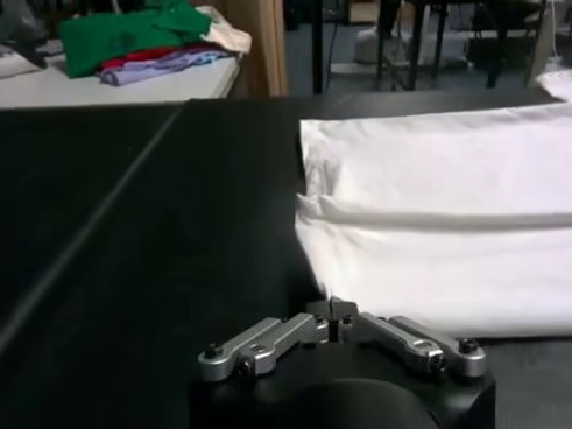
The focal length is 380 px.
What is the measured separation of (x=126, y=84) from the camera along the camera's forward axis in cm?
69.5

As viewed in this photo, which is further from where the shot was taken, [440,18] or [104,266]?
[440,18]

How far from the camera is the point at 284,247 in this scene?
0.30 metres

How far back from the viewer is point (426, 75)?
3.27m

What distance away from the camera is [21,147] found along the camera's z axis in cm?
49.0

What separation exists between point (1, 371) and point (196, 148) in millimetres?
284

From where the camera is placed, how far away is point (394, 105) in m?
0.52

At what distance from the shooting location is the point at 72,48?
775 mm

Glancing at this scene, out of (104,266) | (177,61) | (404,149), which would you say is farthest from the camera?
(177,61)

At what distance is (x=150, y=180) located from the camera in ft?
1.31

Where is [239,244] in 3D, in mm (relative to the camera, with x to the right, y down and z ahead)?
(-36, 23, 307)

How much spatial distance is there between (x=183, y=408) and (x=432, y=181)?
10.57 inches

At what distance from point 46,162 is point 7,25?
7.344ft

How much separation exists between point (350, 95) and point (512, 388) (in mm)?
456

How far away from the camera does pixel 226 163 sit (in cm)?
41.6

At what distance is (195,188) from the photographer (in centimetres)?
38.1

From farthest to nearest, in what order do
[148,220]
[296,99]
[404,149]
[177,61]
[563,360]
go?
[177,61], [296,99], [404,149], [148,220], [563,360]

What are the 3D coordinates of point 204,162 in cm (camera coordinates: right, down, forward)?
(-8.7, -5.6, 42.3)

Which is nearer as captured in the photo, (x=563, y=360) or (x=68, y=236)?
(x=563, y=360)

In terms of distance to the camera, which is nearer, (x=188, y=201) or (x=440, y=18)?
(x=188, y=201)

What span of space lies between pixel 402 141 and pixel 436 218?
15.0 cm

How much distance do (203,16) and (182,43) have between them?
0.09 meters

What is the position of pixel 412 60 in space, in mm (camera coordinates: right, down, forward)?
(725, -879, 2130)
